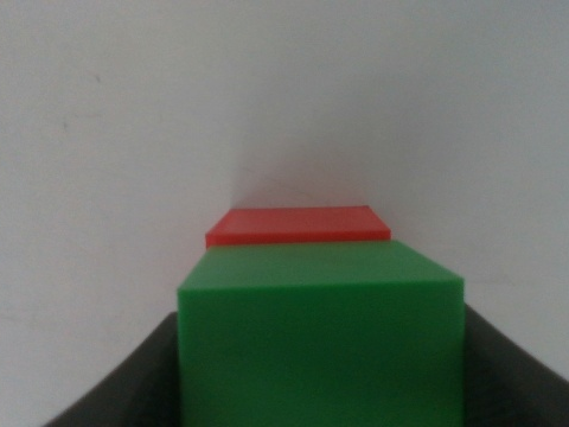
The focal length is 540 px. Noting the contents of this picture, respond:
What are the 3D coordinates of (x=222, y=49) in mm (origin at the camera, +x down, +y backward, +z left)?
(-55, -181, 21)

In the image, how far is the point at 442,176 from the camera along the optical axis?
0.617 feet

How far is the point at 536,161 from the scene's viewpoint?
0.19m

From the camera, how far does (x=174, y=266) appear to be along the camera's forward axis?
191 millimetres

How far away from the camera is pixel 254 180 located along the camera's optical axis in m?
0.19

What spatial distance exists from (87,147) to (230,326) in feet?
0.39

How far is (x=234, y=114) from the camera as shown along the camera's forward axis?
0.18 metres

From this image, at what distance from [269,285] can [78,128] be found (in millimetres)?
121

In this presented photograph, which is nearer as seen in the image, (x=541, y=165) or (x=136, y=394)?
(x=136, y=394)

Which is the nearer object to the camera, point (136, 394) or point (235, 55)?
point (136, 394)

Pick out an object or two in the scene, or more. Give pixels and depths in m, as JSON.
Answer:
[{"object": "green cube", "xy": [323, 344], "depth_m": 0.089}, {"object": "red cube", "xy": [295, 223], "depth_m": 0.162}]

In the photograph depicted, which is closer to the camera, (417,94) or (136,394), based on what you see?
(136,394)

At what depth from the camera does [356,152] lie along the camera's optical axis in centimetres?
18.7

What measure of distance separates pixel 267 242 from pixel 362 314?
0.06 meters

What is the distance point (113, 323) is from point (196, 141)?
0.07 metres

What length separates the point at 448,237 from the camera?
0.625 ft

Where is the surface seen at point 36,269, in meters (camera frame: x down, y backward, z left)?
(0.019, -0.190, 0.086)

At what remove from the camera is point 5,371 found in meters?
0.19
